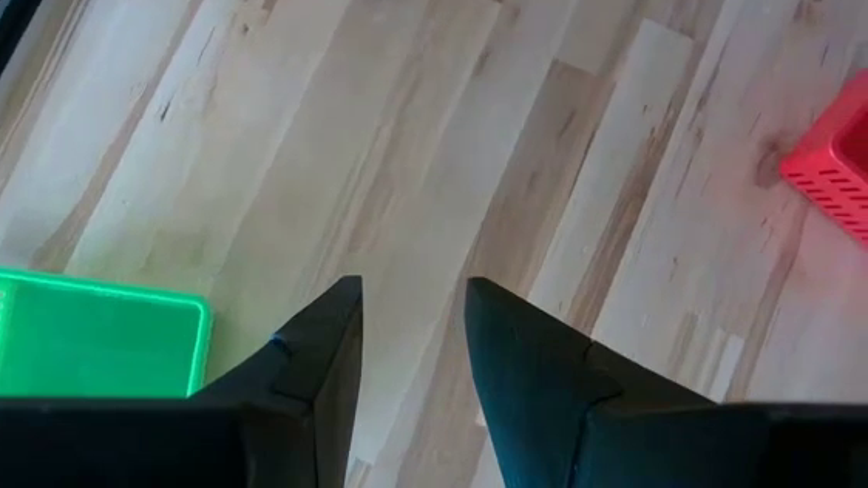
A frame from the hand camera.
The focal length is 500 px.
camera range to the red basket at x=825, y=169:
27.3 centimeters
the red basket at x=825, y=169 left or right of hand:
Right
hand lateral shift for the green basket at x=8, y=332:
Left: 23.5 centimeters
axial distance tip to the green basket at x=8, y=332:
16.1 centimeters
